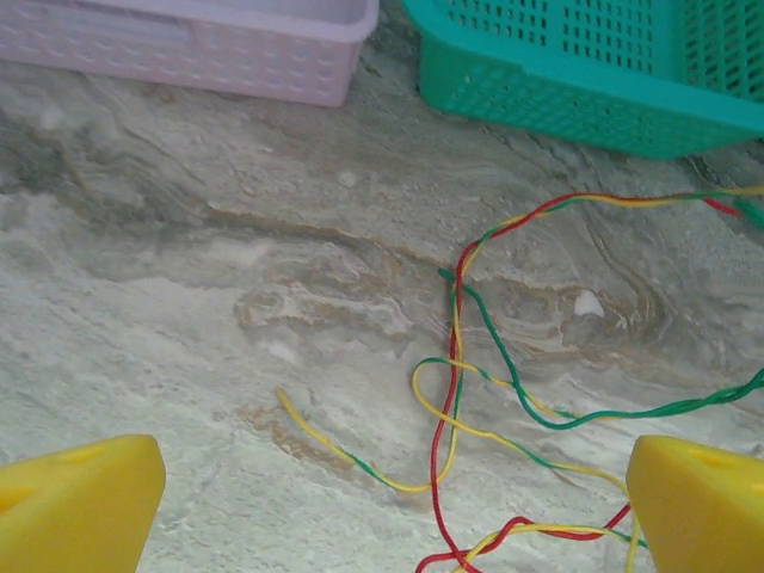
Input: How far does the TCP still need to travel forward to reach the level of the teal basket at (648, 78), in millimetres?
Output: roughly 180 mm
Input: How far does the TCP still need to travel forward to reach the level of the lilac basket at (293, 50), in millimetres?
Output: roughly 207 mm
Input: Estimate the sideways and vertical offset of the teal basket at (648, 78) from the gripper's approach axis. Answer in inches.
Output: right 4.9 in; up 2.6 in
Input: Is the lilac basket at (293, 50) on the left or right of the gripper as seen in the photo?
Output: left
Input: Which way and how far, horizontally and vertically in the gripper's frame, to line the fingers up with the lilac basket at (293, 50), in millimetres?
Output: left 54 mm; up 79 mm
